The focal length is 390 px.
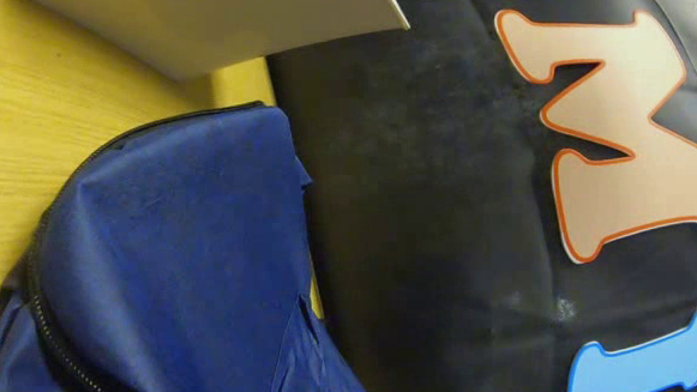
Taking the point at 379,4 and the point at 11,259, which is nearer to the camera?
the point at 11,259

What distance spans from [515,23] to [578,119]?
16.0 centimetres

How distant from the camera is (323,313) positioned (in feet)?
1.629

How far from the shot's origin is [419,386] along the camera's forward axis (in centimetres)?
44.6

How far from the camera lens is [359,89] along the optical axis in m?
0.526

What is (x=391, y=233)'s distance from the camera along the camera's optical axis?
487 millimetres

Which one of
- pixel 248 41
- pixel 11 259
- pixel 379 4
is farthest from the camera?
pixel 248 41

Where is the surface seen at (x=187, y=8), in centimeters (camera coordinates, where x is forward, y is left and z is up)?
(18.0, 8.3, 12.6)

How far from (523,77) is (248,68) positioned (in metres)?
0.350

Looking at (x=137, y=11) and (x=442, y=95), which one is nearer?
(x=137, y=11)

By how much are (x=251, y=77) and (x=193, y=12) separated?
28.6 cm

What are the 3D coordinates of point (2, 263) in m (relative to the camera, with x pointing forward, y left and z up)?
(0.085, 0.111, -0.018)

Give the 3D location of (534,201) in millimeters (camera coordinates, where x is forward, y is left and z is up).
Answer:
(436, -229, 2)

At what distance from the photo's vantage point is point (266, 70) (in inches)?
22.54

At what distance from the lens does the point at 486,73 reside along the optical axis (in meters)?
0.466

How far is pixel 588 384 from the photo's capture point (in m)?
0.387

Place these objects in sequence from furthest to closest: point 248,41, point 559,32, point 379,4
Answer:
point 559,32 → point 248,41 → point 379,4

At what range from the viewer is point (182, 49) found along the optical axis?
223mm

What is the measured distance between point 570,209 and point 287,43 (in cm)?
37.9

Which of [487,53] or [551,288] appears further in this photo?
[487,53]

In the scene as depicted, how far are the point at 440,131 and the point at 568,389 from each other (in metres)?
0.422

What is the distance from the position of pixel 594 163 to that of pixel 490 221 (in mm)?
168

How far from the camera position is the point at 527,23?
42.4 cm
